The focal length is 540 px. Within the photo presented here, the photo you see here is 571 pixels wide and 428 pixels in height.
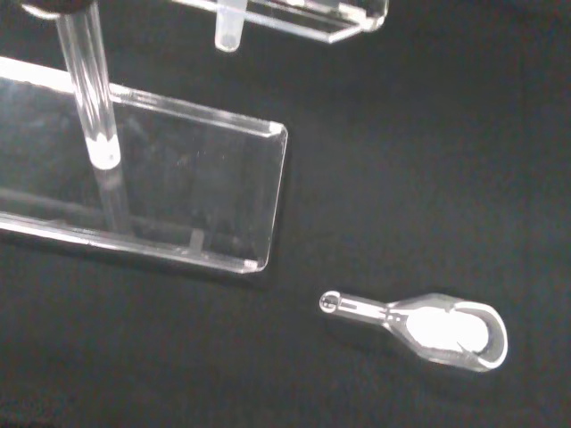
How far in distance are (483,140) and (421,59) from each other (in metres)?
0.073

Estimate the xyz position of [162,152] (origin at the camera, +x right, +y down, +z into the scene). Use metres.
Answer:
(-0.073, -0.037, 0.319)

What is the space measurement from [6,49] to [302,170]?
0.619 ft

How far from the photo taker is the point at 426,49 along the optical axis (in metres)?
0.394

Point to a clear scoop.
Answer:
[428,327]

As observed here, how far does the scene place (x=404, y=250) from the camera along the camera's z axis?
32.9cm

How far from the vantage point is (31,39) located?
33.1cm

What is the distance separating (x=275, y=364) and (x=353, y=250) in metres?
0.081

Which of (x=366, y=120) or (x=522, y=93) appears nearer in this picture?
(x=366, y=120)

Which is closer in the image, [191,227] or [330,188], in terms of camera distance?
[191,227]

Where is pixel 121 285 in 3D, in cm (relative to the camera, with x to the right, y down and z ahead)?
(-8.7, 3.7, 28.7)

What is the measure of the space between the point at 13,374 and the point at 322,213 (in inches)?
7.15

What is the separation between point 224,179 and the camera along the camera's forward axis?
0.321 metres

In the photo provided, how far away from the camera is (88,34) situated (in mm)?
210

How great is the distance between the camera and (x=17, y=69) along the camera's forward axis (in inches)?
12.63

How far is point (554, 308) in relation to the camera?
335 mm

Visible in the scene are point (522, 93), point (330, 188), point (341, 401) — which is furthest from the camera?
point (522, 93)

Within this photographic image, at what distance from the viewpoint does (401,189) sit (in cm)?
34.5
